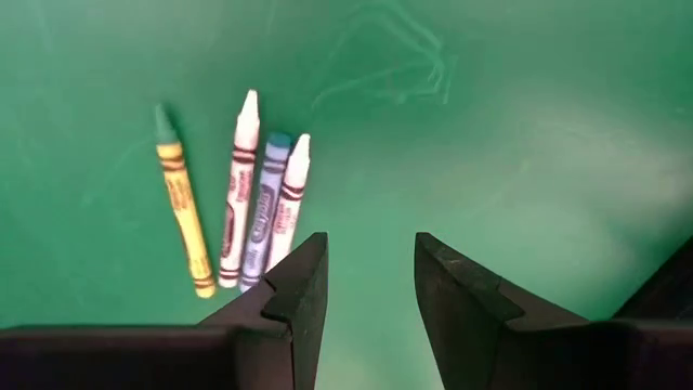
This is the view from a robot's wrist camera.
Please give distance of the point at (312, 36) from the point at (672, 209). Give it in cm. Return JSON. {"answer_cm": 15.2}
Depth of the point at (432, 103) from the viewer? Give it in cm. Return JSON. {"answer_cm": 12.5}
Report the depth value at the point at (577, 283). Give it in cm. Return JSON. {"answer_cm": 15.6}
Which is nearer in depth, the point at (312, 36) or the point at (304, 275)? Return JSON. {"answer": "point at (304, 275)"}
